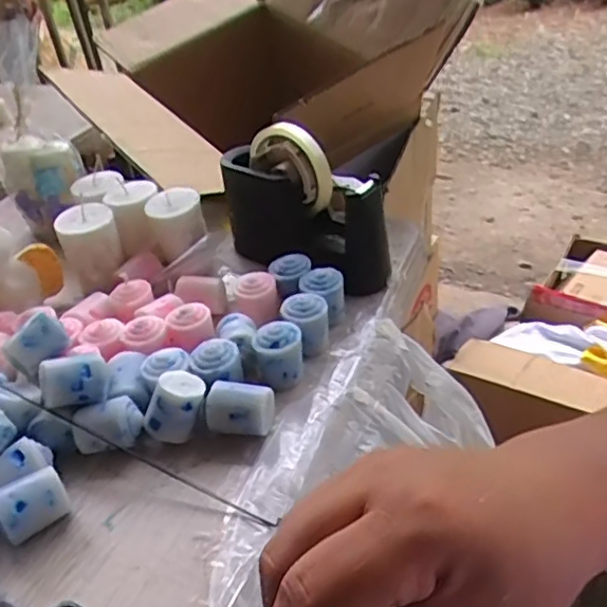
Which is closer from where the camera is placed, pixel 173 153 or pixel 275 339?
pixel 275 339

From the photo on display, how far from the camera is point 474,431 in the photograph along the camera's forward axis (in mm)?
547

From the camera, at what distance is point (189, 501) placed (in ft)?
1.388

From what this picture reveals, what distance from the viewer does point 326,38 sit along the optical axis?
952 millimetres

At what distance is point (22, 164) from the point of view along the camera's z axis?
707 mm

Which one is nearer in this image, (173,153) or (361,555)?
(361,555)

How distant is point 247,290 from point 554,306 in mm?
871

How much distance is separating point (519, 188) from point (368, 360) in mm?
2006

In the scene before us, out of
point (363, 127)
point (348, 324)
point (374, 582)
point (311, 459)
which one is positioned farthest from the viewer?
point (363, 127)

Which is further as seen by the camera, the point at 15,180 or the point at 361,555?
the point at 15,180

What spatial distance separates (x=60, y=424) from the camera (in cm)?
45.9

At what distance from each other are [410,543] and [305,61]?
980 millimetres

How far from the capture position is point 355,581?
16.6cm

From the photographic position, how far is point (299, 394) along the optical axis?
0.494m

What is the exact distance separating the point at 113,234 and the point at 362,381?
0.957 ft

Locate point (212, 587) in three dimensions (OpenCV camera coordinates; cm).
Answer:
(-5.4, 16.7, 37.3)

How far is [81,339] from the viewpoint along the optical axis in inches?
20.96

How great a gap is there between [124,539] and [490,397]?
66.0 centimetres

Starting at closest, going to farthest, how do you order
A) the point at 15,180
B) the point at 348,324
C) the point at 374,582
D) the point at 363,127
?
the point at 374,582 < the point at 348,324 < the point at 15,180 < the point at 363,127

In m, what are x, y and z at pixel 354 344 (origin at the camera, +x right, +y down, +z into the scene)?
(0.044, 0.035, 0.538)

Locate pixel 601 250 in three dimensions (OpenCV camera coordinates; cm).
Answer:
(62.5, -11.2, 132.7)

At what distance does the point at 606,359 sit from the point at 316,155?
2.389 feet

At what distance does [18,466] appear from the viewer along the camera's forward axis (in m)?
0.429
